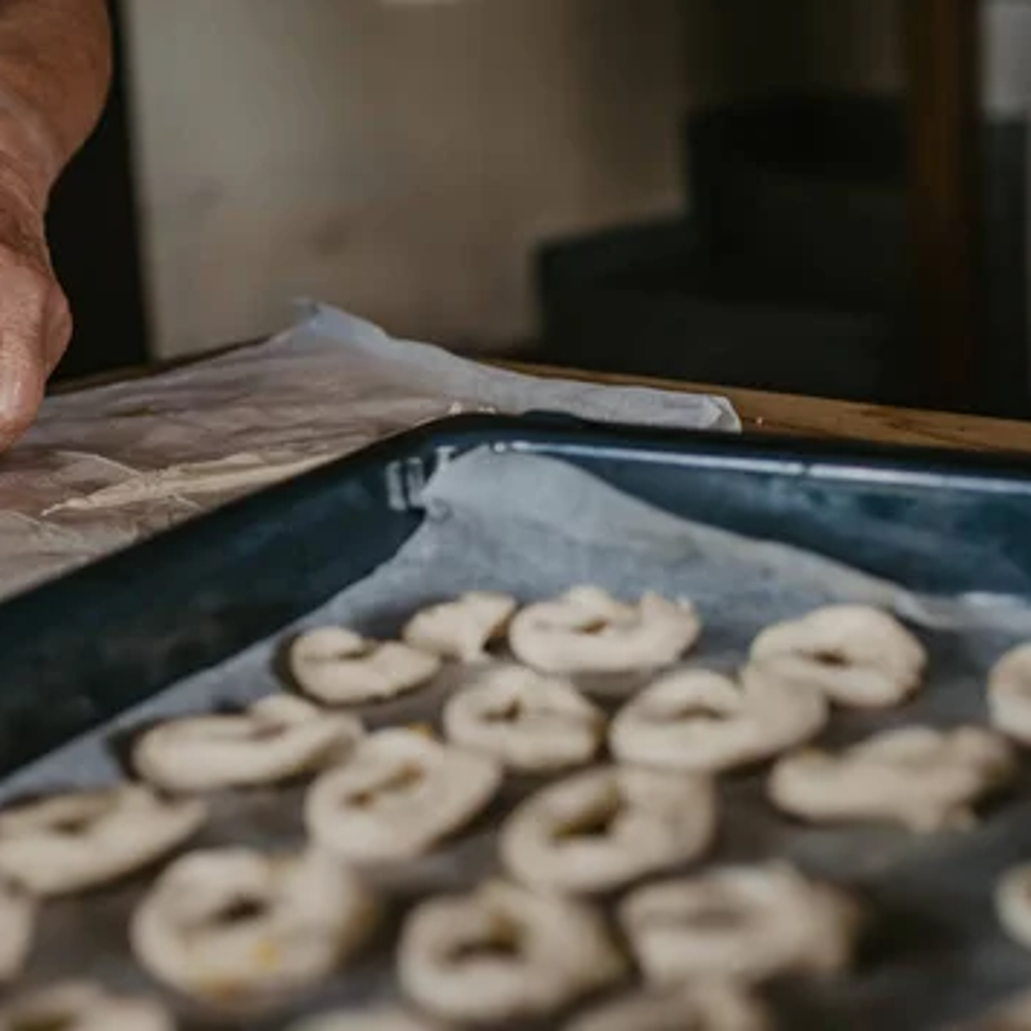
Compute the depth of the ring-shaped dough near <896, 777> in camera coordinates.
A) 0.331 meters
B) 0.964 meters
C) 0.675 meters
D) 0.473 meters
B) 0.964 meters
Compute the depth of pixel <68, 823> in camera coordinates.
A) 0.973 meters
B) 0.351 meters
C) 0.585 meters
A) 0.973 meters
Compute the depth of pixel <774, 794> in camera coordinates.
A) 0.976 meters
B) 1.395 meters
A) 0.976 meters
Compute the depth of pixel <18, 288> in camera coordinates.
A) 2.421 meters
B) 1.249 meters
B) 1.249 meters
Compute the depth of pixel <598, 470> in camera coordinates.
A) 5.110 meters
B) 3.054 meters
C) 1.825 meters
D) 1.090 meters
D) 1.090 meters
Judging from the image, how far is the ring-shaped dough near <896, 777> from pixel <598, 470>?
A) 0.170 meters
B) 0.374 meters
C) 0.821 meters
A) 0.170 meters
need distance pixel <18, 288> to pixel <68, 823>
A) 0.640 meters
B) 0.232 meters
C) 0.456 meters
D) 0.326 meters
D) 0.326 meters
